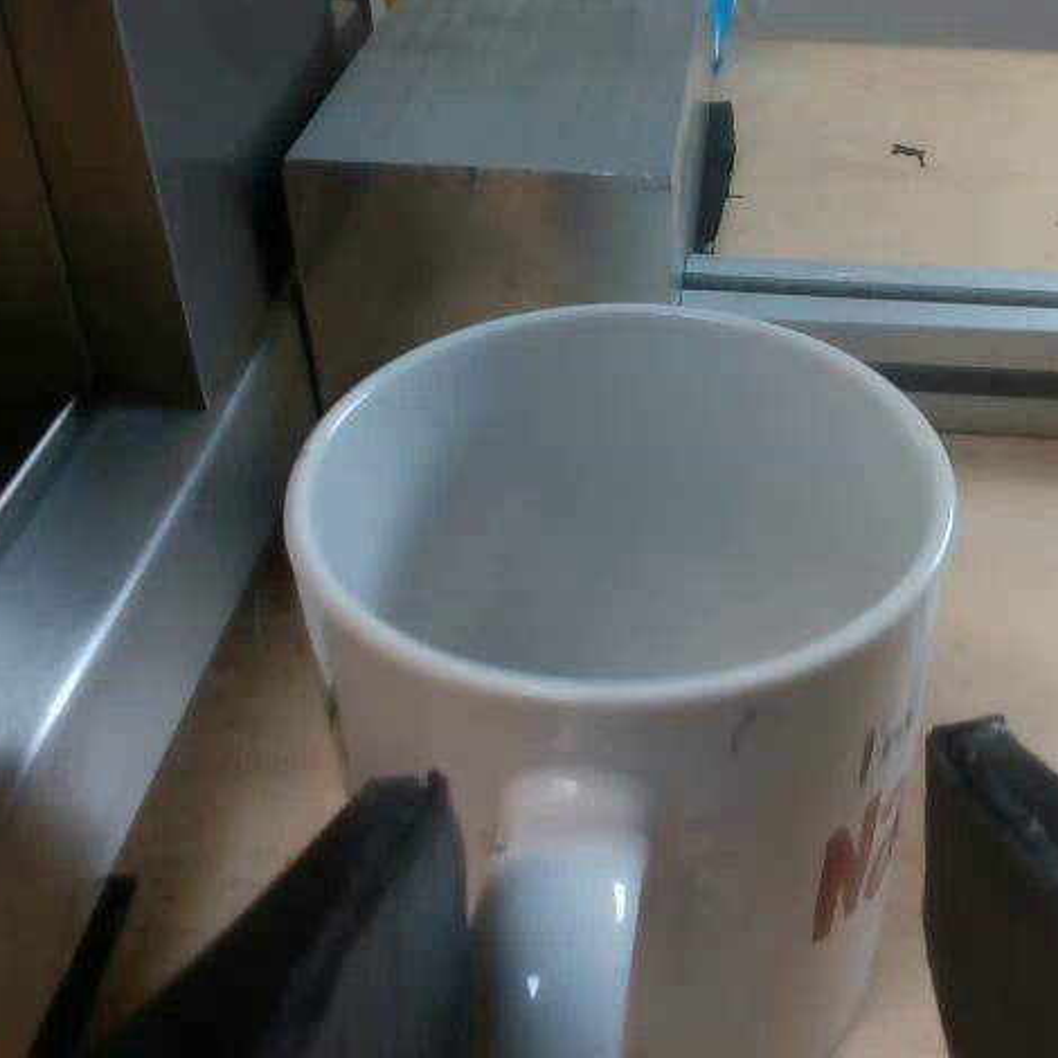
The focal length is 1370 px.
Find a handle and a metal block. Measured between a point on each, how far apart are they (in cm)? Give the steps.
Handle: at (570, 924), depth ≈ 13.2 cm
Metal block: at (491, 181), depth ≈ 26.9 cm
Gap across the image ≈ 11.0 cm
Depth gap = 26.9 - 13.2 = 13.7 cm
Total distance = √(gap across the image² + depth gap²) = √(11.0² + 13.7²) = 17.6 cm
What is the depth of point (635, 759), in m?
0.145
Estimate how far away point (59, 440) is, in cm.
23.8
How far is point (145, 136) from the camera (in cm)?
22.5
